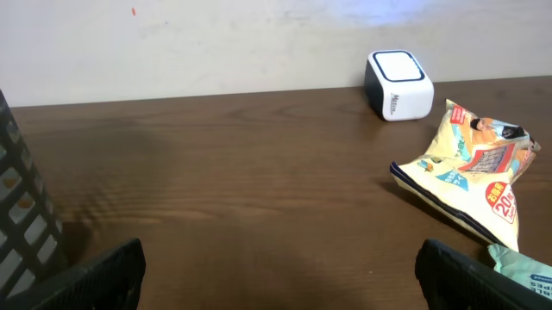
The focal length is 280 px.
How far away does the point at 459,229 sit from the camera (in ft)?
0.955

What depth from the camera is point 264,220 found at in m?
0.307

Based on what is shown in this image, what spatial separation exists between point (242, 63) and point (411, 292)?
1.563ft

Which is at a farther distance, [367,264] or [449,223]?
[449,223]

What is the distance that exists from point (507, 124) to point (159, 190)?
0.438 m

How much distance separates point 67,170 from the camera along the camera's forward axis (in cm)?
38.6

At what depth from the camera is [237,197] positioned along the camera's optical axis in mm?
339

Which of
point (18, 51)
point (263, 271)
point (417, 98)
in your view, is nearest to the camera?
point (263, 271)

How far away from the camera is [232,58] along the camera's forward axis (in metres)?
0.550

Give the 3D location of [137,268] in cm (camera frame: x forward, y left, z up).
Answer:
(9.1, 4.6, -3.7)

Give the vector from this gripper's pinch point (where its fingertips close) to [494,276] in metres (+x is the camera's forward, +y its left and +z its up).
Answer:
(-0.028, -0.054, 0.004)

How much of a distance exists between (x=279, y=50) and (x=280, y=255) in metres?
0.412

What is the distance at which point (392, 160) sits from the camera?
0.391 metres

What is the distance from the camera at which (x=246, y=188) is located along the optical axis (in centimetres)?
35.1

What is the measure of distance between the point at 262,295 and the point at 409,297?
12.5 cm

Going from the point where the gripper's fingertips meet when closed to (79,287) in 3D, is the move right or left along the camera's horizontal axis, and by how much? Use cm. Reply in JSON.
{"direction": "left", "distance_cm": 4.5}

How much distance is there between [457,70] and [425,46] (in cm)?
10.4

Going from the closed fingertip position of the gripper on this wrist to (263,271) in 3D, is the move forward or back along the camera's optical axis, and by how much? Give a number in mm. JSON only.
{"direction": "forward", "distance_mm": 163}

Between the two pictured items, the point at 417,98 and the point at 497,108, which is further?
the point at 497,108

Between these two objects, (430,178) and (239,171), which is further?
(239,171)

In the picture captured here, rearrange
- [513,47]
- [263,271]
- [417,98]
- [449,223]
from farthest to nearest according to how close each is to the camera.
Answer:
[513,47], [417,98], [449,223], [263,271]

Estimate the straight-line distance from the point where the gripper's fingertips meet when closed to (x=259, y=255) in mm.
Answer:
189

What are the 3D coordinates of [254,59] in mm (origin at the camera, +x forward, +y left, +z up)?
(555, 46, 191)

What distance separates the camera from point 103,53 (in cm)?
52.0

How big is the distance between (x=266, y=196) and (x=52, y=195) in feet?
0.878

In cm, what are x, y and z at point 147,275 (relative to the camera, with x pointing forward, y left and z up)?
(25.7, 12.0, -11.1)

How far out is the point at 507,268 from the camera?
8.78 inches
